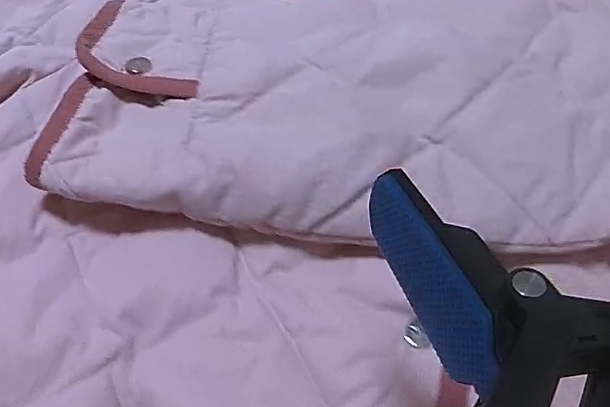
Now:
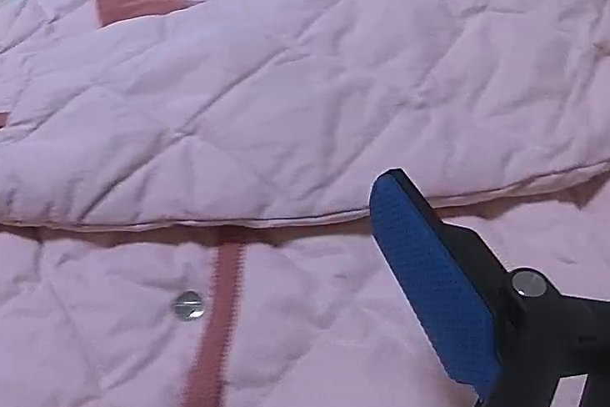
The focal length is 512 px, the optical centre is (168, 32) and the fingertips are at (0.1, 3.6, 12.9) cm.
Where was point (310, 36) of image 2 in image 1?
[533, 54]
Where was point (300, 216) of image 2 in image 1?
[543, 244]
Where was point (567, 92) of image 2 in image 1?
out of view
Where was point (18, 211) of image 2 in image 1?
[228, 210]
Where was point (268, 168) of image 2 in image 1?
[522, 191]
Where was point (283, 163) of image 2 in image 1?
[535, 187]
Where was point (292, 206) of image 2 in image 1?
[541, 233]
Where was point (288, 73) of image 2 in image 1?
[522, 92]
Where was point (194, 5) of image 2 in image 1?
out of view
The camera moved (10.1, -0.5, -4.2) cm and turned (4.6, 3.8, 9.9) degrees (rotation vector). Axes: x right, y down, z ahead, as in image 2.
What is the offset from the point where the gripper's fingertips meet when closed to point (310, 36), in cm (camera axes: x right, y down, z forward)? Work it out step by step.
Match in image 1: (533, 54)
Lens distortion: too large to triangulate
Depth by eye: about 26.3 cm
Right of the camera: about 7.5 cm
Down from the camera: about 0.2 cm
From the fingertips = (right, down, depth) - fingertips = (7.5, 0.2, 26.3) - (0.1, 3.6, 12.9) = (7.4, -3.4, 13.4) cm
Is that point where the fingertips would close? no
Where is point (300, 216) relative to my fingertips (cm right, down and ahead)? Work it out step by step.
Match in image 1: (543, 244)
Lens distortion: too large to triangulate
Depth by eye: about 19.6 cm
Right of the camera: about 5.4 cm
Down from the camera: about 7.6 cm
From the fingertips = (right, down, depth) - fingertips = (5.4, 7.6, 19.6) - (0.1, 3.6, 12.9) = (5.3, 4.0, 6.7) cm
Is that point where the fingertips would close? no
